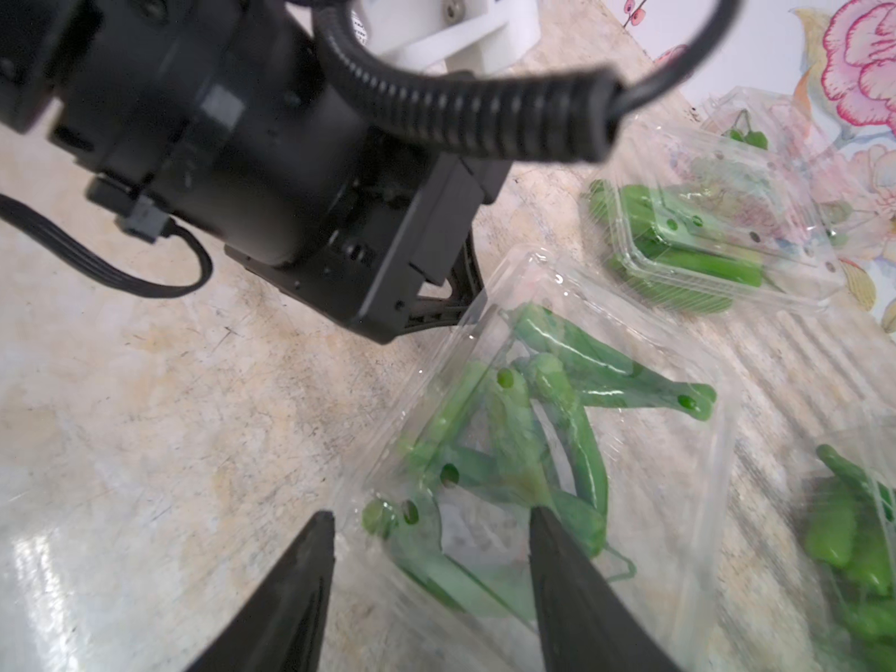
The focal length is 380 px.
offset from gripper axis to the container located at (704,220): Right 208 mm, then up 24 mm.
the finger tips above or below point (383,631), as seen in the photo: Above.
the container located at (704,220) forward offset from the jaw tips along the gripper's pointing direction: 232 mm.
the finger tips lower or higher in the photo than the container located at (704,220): Lower.
